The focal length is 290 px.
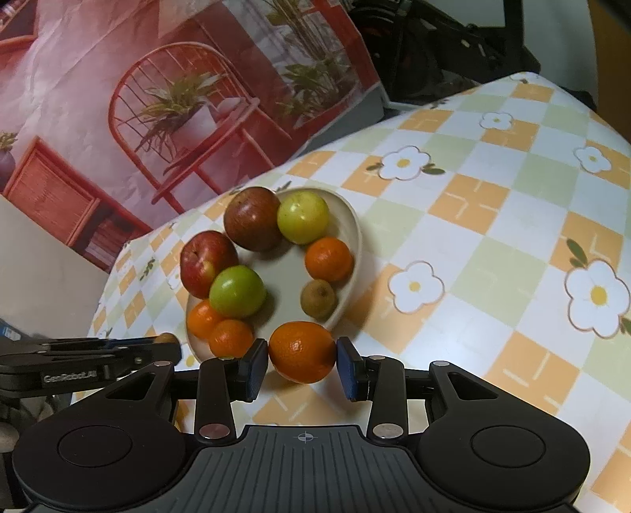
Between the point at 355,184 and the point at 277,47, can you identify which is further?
the point at 277,47

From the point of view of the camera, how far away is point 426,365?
17.0 cm

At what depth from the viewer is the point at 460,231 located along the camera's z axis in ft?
0.666

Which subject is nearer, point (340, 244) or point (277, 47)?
point (340, 244)

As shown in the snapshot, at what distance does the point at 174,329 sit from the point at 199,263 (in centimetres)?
11.8

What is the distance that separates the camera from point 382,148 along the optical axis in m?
0.305

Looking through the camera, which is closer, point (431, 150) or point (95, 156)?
point (431, 150)

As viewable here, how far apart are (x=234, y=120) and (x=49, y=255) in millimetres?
937

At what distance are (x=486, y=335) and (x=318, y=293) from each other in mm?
122

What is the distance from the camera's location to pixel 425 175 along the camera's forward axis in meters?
0.249

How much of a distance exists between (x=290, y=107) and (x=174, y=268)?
29.45 inches

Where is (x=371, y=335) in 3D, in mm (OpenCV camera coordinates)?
(49, 42, 203)

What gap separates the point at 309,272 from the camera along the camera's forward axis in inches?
9.21

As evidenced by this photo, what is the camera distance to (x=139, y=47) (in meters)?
0.534

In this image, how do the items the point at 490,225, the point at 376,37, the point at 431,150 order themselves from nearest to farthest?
the point at 490,225
the point at 431,150
the point at 376,37

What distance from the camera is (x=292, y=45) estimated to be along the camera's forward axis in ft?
2.504

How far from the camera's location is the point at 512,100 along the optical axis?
23.5 cm

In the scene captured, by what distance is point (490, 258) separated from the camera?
17.9 cm

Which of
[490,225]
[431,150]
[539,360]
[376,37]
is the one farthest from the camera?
[376,37]

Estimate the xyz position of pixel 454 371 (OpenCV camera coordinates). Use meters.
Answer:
(0.049, 0.031, 0.082)

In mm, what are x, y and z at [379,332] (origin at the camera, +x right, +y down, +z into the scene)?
(55, 40, 201)

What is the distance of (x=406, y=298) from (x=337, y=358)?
0.094 metres

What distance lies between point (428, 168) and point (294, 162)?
204mm
